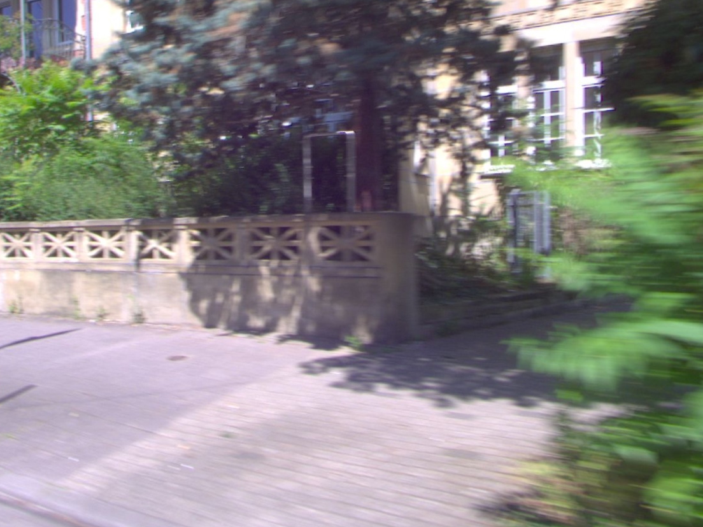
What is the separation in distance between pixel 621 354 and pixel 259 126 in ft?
18.4

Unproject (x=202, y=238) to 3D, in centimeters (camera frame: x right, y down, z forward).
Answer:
(-192, -31, 791)

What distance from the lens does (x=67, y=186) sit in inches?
374

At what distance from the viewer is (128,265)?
838 centimetres

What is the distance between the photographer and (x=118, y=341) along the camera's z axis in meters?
7.20

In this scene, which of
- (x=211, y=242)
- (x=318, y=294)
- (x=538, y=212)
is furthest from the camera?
(x=538, y=212)

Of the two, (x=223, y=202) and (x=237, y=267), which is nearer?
(x=237, y=267)

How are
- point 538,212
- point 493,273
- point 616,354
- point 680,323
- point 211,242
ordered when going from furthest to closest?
point 538,212 → point 493,273 → point 211,242 → point 616,354 → point 680,323

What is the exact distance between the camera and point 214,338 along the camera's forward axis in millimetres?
7336

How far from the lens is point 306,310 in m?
7.33

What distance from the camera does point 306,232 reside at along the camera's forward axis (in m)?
7.29

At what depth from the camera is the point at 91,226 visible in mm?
8653

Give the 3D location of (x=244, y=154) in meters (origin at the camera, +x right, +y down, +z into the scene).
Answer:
(-1.75, -1.71, 10.04)

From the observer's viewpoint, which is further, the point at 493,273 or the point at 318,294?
the point at 493,273

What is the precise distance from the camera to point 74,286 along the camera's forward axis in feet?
28.9

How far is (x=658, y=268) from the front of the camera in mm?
2641

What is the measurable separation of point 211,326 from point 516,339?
12.0 feet

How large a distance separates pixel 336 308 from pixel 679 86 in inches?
153

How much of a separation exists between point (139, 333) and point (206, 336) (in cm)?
94

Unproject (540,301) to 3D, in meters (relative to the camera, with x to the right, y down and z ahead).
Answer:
(2.50, 0.48, 8.64)

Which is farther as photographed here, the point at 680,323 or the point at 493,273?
the point at 493,273

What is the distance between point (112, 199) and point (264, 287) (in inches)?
115

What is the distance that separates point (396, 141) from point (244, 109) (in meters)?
3.33
